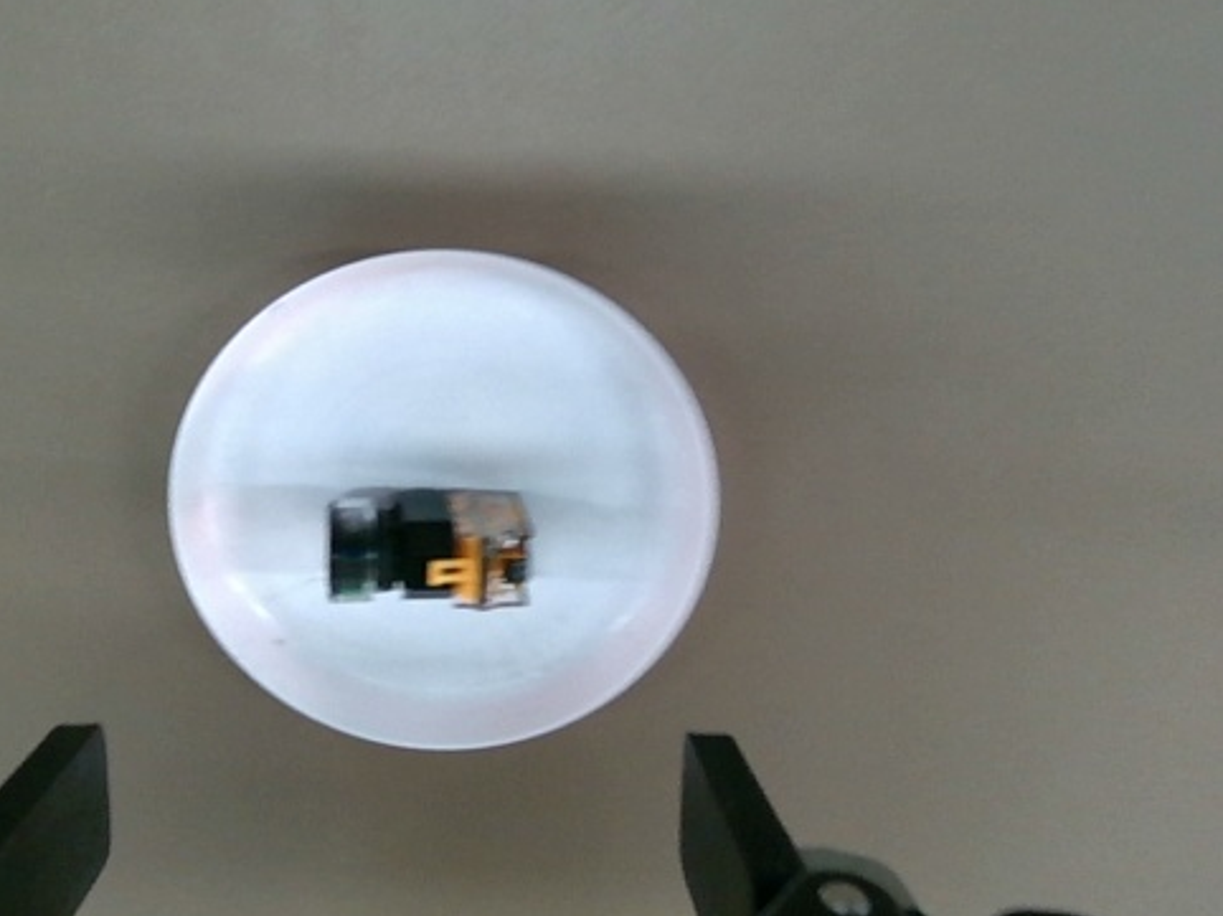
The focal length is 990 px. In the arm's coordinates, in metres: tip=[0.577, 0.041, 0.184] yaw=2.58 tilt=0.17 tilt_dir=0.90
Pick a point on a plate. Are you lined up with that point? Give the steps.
Plate: at (437, 333)
Going straight down, the gripper lands at: (439, 424)
Error right in the picture ≈ 0.000 m
Error up in the picture ≈ 0.033 m
Picture right, in the arm's axes = (cos(yaw), sin(yaw)) = (cos(2.58), sin(2.58)) = (-0.846, 0.533)
Picture up, in the arm's axes = (-sin(yaw), cos(yaw)) = (-0.533, -0.846)
Move = error right × picture right + error up × picture up = 0.000 × (-0.846, 0.533) + 0.033 × (-0.533, -0.846) = (-0.018, -0.028) m
New position = tip + move = (0.577, 0.041) + (-0.018, -0.028) = (0.559, 0.013) m
Length of the move = √((-0.018)² + (-0.028)²) = 0.033 m
Lined up (within 0.02 m)? 0.033 ≥ 0.02, so no
